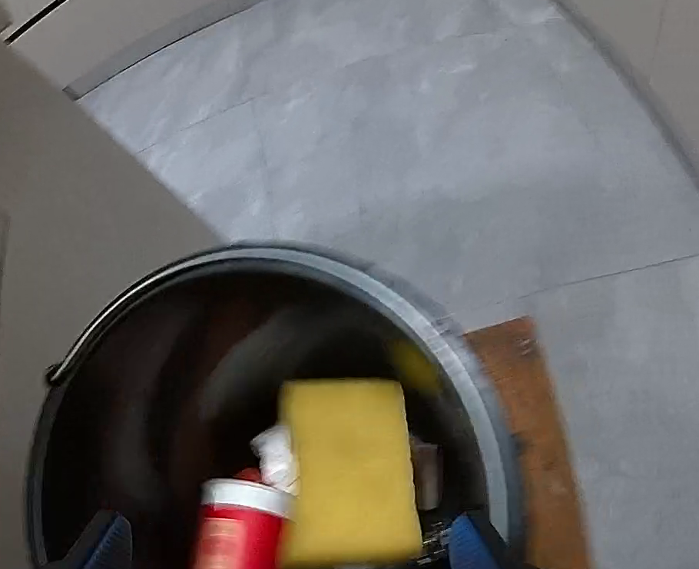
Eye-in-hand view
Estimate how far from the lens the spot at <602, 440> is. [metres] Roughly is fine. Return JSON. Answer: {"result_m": 0.72}
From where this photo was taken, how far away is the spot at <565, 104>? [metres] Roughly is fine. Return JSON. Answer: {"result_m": 1.01}
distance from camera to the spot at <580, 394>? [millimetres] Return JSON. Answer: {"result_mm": 759}
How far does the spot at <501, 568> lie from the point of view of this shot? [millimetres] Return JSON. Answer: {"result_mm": 78}
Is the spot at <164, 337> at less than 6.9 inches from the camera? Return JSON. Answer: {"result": false}
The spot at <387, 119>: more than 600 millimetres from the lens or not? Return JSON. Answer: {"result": true}
